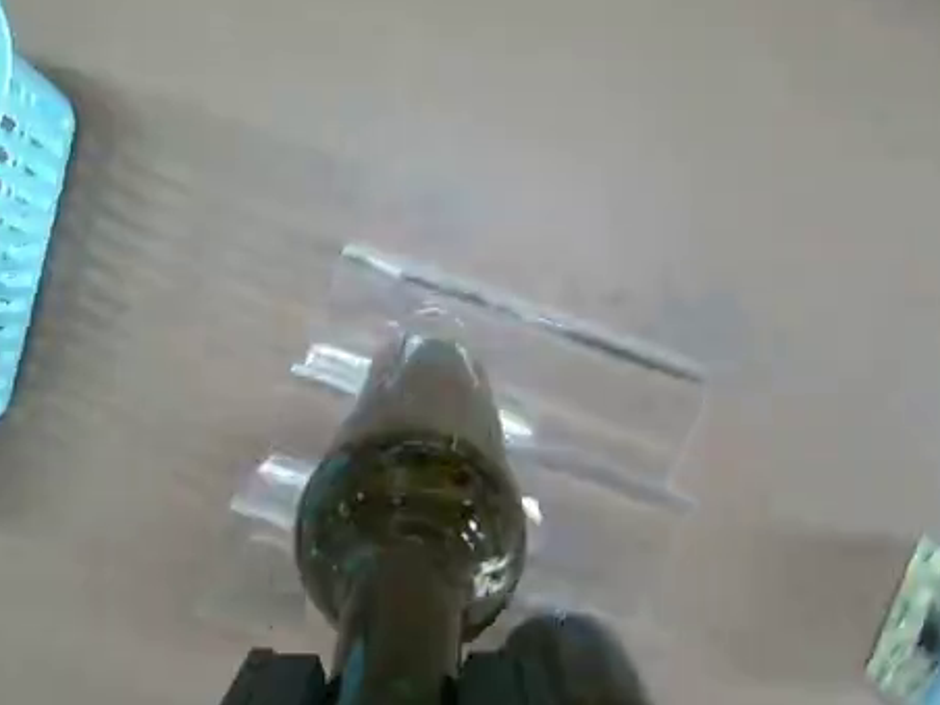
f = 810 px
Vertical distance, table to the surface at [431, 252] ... 0.0 cm
